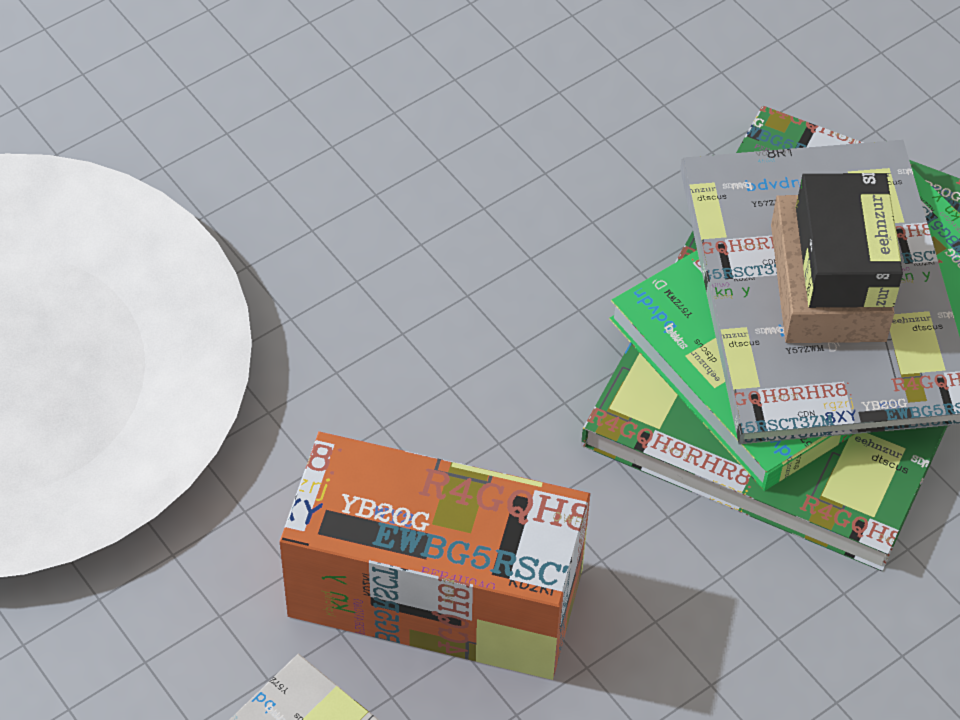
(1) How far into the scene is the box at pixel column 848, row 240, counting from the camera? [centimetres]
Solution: About 113.2 cm
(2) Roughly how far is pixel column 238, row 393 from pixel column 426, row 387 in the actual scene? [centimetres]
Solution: About 9.7 cm
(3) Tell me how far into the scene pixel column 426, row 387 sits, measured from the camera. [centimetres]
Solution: About 119.8 cm
